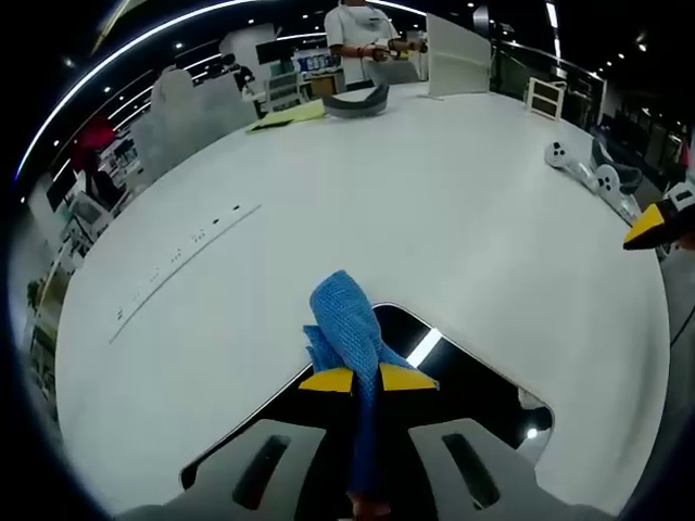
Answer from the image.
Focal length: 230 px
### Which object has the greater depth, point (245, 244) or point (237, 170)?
point (237, 170)

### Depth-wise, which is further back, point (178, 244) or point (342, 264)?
point (178, 244)

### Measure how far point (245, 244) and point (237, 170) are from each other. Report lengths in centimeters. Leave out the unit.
23.2

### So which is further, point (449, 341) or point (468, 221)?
point (468, 221)

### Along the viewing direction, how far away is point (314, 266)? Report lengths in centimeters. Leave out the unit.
18.7

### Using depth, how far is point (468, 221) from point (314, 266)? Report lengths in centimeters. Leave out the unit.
15.0

